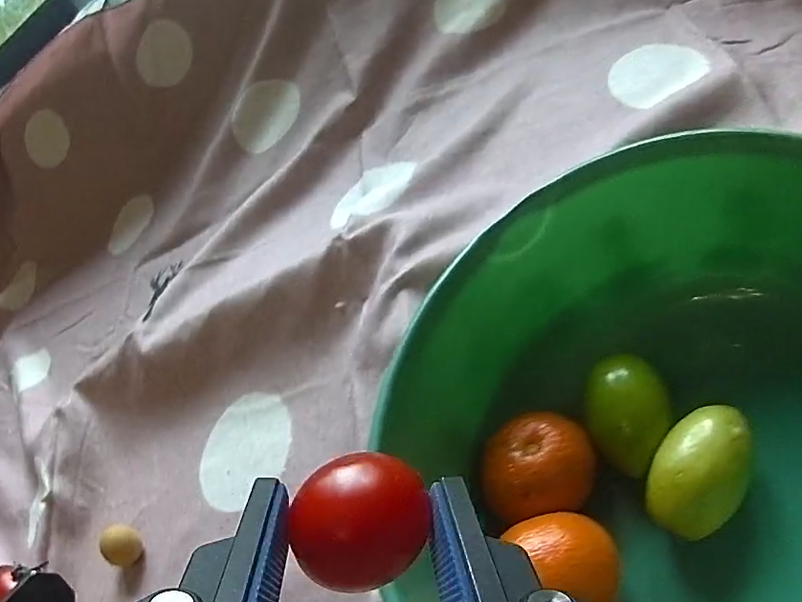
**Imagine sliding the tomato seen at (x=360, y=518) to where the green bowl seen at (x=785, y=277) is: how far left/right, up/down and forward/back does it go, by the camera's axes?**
Right: 16.9 centimeters, then up: 6.0 centimeters, then forward: 8.0 centimeters.

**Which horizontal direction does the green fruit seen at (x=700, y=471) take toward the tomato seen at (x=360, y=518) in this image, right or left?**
Left.

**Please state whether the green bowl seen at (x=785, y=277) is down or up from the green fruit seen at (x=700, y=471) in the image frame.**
Up.

